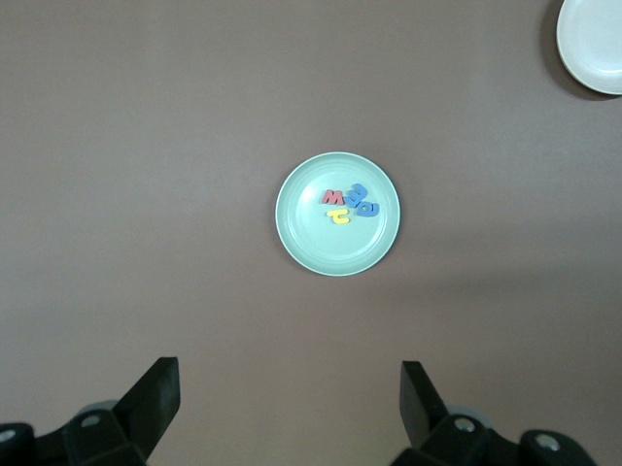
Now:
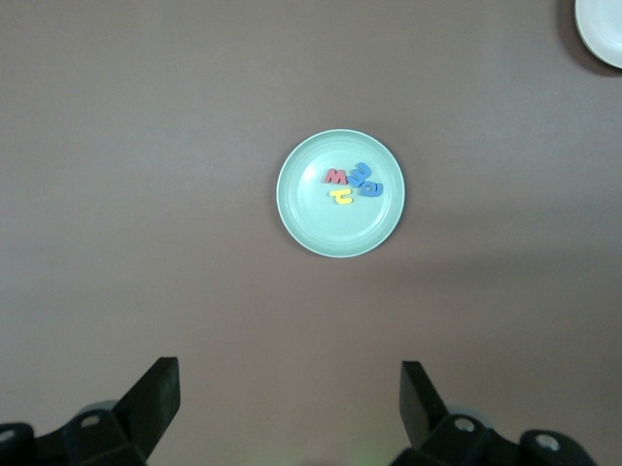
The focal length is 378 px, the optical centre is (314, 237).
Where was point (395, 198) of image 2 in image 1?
[390, 218]
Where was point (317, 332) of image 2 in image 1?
[316, 350]
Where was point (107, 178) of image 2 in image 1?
[112, 200]
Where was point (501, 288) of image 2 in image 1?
[498, 305]
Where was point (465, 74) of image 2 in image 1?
[455, 98]
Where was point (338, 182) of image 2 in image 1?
[335, 202]
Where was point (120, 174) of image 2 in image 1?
[125, 196]
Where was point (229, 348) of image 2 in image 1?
[229, 366]
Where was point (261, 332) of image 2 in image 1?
[261, 351]
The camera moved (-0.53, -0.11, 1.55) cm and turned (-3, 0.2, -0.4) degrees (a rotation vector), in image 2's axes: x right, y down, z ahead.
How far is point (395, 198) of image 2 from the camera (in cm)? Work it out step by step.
In image 1: (390, 218)
Lens distortion: small
With the camera's turn undone = (390, 218) rotated by (3, -0.2, 0.4) degrees = (389, 199)
Disparity in x = 389 − 395 = -6 px, too small to triangulate
Estimated depth ≈ 59.3 cm
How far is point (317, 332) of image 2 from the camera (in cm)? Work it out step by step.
In image 1: (316, 350)
Lens distortion: small
With the camera's turn undone = (316, 350) rotated by (3, -0.2, 0.4) degrees = (314, 329)
Disparity in x = 314 − 317 = -3 px, too small to triangulate
Estimated depth ≈ 65.2 cm
